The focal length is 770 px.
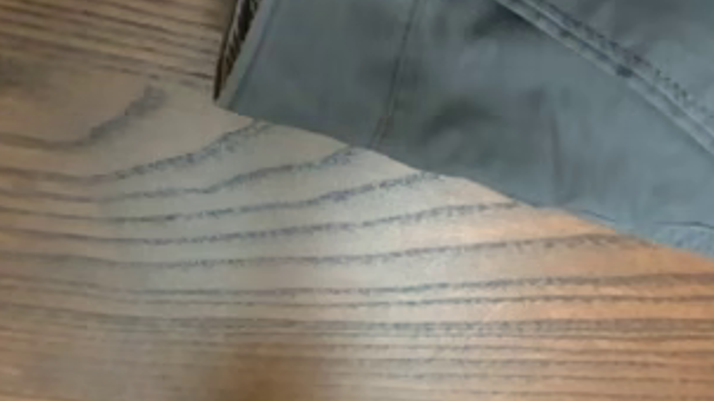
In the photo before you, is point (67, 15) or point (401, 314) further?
point (401, 314)

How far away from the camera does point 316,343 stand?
0.823ft

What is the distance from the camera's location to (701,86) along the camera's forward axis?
0.206 m

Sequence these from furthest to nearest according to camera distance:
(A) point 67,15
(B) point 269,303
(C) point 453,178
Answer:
(B) point 269,303
(C) point 453,178
(A) point 67,15

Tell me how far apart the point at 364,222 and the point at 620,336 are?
9.8 centimetres

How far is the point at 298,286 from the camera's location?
239 millimetres

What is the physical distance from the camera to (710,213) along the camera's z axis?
0.742 ft

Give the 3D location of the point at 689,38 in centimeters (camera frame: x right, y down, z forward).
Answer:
(8.8, -4.3, 20.0)

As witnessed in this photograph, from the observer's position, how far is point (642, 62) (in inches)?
8.00

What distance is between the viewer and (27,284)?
9.36 inches

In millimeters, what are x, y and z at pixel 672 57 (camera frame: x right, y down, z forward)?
(84, -38, 203)

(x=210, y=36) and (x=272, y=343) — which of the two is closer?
(x=210, y=36)

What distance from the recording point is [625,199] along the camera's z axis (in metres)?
0.223

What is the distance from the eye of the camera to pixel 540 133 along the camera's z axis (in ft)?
0.698

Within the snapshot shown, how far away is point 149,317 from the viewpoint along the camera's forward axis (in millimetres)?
245

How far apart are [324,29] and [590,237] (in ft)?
0.334

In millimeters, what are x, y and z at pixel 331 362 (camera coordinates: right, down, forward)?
(-9, 54, 255)

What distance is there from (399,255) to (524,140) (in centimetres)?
5.2

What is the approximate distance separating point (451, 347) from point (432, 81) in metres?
0.095

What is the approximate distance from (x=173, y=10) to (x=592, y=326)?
0.530ft

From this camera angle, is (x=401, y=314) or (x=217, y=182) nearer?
(x=217, y=182)

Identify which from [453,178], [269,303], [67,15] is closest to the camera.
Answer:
[67,15]

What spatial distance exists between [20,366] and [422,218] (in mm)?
143
